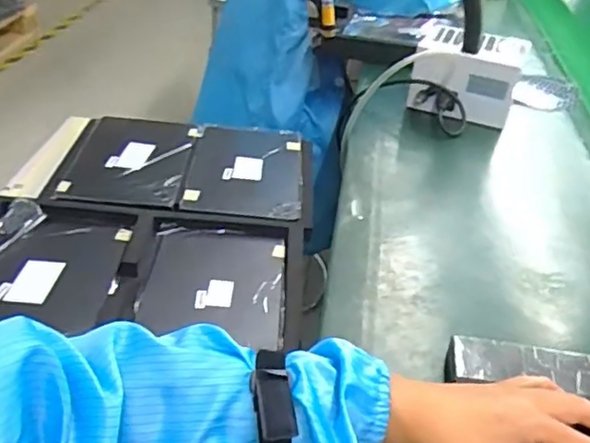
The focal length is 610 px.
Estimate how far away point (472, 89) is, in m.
0.93
